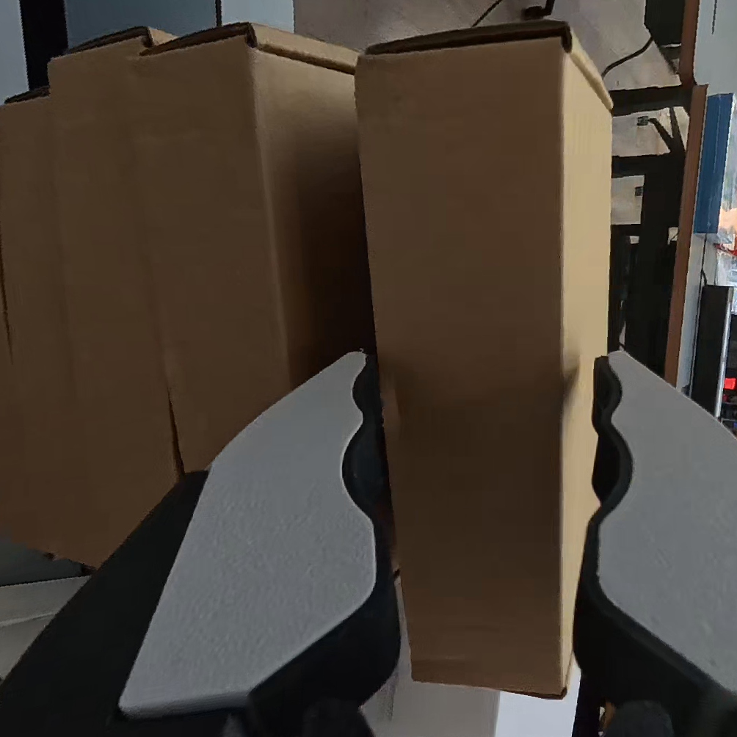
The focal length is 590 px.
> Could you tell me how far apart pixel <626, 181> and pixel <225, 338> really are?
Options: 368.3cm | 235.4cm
368.3cm
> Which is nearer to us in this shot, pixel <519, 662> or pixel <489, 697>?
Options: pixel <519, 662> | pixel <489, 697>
pixel <519, 662>
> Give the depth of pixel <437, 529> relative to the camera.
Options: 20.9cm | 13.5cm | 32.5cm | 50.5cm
13.5cm
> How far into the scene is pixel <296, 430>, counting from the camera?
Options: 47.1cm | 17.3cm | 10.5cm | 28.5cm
10.5cm
